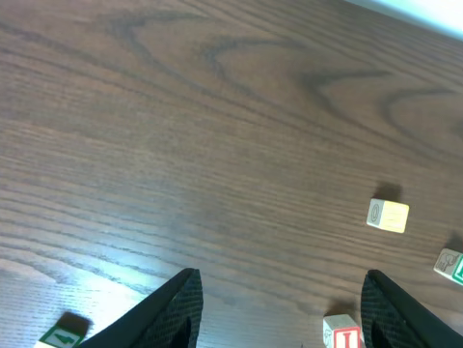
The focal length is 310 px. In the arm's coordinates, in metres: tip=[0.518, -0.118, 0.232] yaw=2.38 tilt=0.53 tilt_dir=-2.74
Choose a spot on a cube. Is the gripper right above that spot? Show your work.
Cube: at (387, 217)
Going straight down, the gripper lands at: (226, 211)
Offset right in the image ≈ 0.166 m
Offset up in the image ≈ -0.005 m
Image right, in the arm's axes = (cos(yaw), sin(yaw)) = (cos(2.38), sin(2.38)) = (-0.724, 0.690)
Image up, in the arm's axes = (-sin(yaw), cos(yaw)) = (-0.690, -0.724)
Move = offset right * image right + offset up * image up = 0.166 * (-0.724, 0.690) + (-0.005) * (-0.690, -0.724) = (-0.117, 0.118) m
Goal = tip + move = (0.518, -0.118) + (-0.117, 0.118) = (0.401, 0.000) m
Distance to move = sqrt((-0.117)^2 + 0.118^2) = 0.166 m
Lined up (within 0.02 m)? 0.166 >= 0.02, so no
